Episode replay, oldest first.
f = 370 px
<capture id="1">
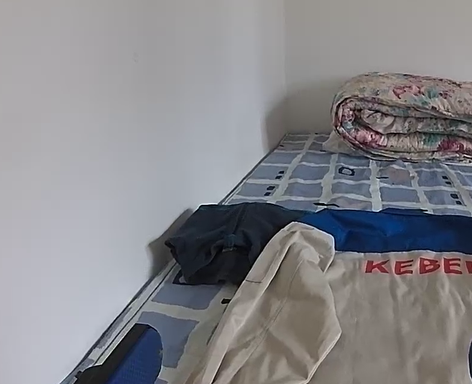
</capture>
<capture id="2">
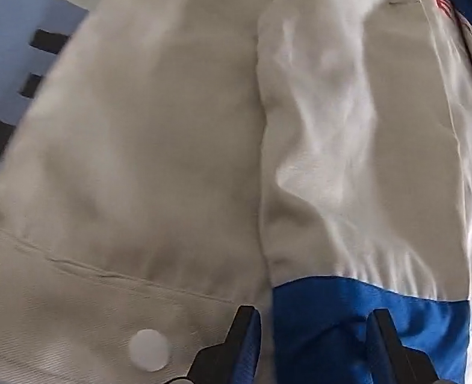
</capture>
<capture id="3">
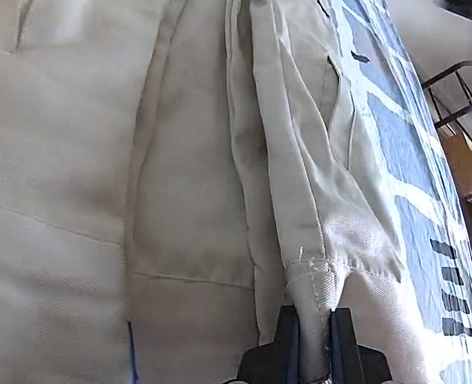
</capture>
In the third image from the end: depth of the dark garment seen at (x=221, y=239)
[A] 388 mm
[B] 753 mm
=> [B]
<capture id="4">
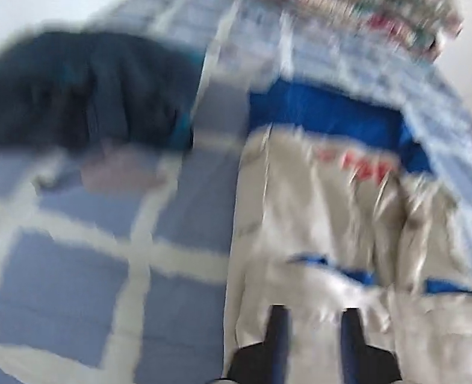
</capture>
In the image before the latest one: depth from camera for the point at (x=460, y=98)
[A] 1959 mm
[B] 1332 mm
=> [A]
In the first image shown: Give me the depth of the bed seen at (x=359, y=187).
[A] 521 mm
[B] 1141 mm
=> [B]
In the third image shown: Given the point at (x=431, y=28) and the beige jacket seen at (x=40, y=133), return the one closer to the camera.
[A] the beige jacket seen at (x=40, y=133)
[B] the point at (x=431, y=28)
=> [A]
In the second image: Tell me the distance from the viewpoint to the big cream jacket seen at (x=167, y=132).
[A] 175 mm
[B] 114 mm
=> [A]
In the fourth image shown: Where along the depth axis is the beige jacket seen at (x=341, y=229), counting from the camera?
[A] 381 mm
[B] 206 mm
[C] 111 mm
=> [A]
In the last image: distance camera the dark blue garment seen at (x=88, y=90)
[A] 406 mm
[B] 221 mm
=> [A]
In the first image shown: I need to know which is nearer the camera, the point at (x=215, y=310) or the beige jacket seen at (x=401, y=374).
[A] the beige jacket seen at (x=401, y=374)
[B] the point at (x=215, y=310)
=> [A]
